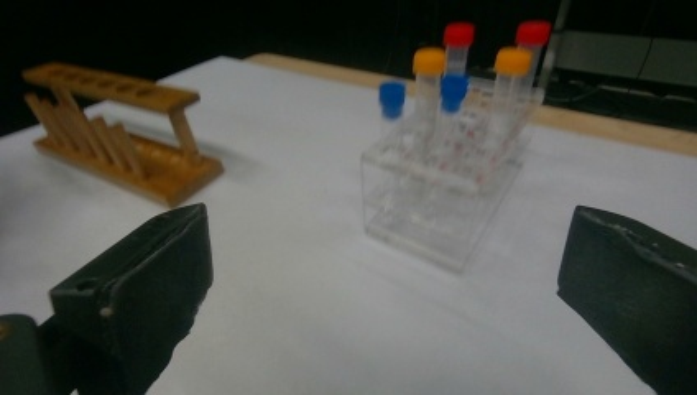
Could you estimate how far point (655, 157) is from the camera? 339 millimeters
Could you estimate how far point (283, 114) is from the camera? 459 millimeters
Could you estimate how far point (300, 229) is from the camera? 292 millimeters
Could you estimate how far point (234, 165) is from the camera? 374 millimeters
Could you estimate how far point (160, 303) is from the camera? 67 millimeters
Could you estimate how far point (663, 196) is from the camera? 293 millimeters
How far is it from point (160, 303) over to point (438, 28)? 1748 millimeters
